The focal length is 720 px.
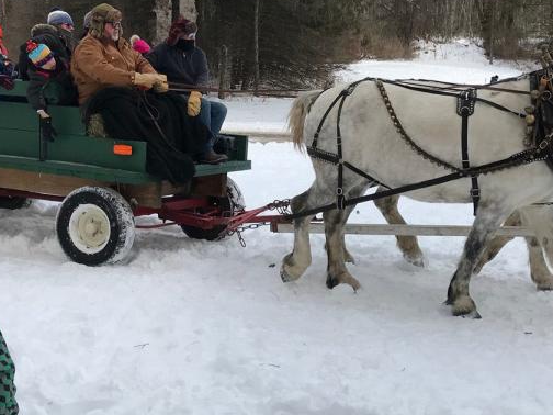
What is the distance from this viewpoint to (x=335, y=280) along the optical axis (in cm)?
561

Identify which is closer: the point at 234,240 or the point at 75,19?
the point at 234,240

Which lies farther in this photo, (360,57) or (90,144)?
(360,57)

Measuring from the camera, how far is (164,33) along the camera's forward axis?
17727 millimetres

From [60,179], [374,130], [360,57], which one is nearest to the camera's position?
[374,130]

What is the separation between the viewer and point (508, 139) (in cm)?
481

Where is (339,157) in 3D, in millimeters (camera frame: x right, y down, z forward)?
(493, -389, 5551)

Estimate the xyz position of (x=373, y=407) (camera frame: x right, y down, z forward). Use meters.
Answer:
(0.51, 1.04, 3.77)

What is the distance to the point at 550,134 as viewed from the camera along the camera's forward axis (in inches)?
183

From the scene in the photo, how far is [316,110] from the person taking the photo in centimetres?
572

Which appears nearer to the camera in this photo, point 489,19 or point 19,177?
point 19,177

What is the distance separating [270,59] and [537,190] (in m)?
17.5

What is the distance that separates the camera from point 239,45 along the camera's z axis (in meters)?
20.7

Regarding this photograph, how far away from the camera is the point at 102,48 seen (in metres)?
5.91

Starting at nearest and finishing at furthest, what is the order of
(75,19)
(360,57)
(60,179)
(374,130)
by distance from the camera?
(374,130), (60,179), (75,19), (360,57)

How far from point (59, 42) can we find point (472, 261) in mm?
3983

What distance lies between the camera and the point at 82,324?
470 centimetres

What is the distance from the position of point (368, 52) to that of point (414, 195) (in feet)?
101

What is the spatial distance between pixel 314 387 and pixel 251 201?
4.60 metres

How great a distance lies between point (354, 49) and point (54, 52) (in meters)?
27.2

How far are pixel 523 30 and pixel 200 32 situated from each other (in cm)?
2114

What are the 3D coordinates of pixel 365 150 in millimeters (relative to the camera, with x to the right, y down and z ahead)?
(685, -432, 5428)

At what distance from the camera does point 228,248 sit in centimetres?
661
